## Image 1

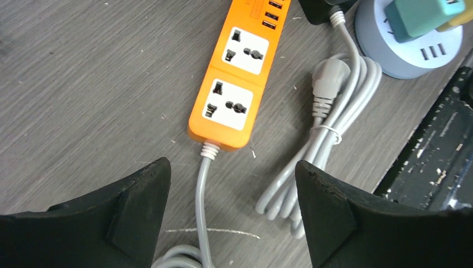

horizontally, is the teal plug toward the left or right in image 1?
Right
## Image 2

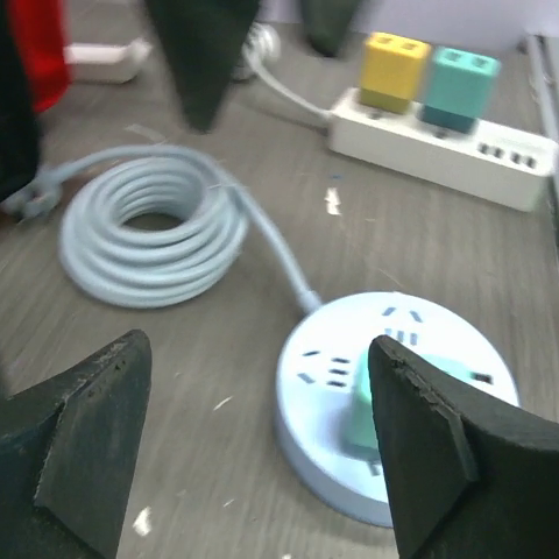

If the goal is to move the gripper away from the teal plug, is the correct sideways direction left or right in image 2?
Left
